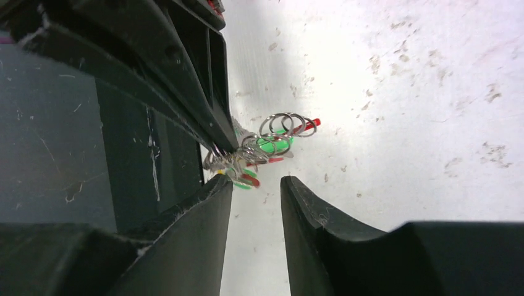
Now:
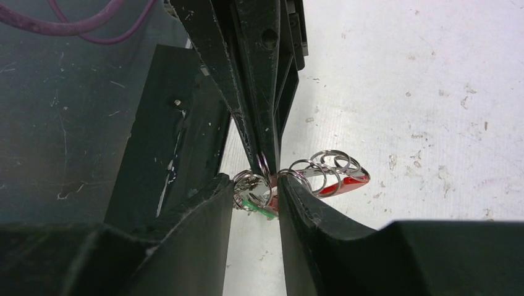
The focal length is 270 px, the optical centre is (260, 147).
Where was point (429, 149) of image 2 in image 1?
[414, 36]
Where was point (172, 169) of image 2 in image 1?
[153, 144]
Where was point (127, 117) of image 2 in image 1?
[91, 107]
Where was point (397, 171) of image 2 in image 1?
[382, 74]
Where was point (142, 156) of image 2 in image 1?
[121, 140]
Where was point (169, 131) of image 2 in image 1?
[136, 107]
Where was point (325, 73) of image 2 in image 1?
out of view
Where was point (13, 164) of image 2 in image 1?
[16, 184]
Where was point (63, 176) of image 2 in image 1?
[62, 181]
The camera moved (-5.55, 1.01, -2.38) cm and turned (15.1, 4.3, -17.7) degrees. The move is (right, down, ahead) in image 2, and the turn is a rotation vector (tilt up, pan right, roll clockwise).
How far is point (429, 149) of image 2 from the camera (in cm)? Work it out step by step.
Same point in image 1: (414, 36)
Lens distortion: small
Without the rotation = (414, 36) rotated by (-15.1, -4.3, 17.7) degrees = (396, 158)
Disparity in x = 396 − 429 = -33 px
Pixels from centre = 396 − 260 = 136 px
Depth = (focal length × move right − pixels from centre × move ahead) ÷ disparity = (270 × (-5.55) − 136 × (-2.38)) ÷ (-33) = (-1498.5 − (-323.68)) ÷ (-33) = -1174.82 ÷ (-33) = 35.6 cm
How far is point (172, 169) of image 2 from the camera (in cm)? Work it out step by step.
Same point in image 1: (153, 144)
Lens distortion: small
Without the rotation = (153, 144) rotated by (-15.1, -4.3, 17.7) degrees = (122, 179)
Disparity in x = 122 − 172 = -50 px
Pixels from centre = 122 − 260 = -138 px
Depth = (focal length × move right − pixels from centre × move ahead) ÷ disparity = (270 × (-5.55) − (-138) × (-2.38)) ÷ (-50) = (-1498.5 − 328.44) ÷ (-50) = -1826.94 ÷ (-50) = 36.5 cm
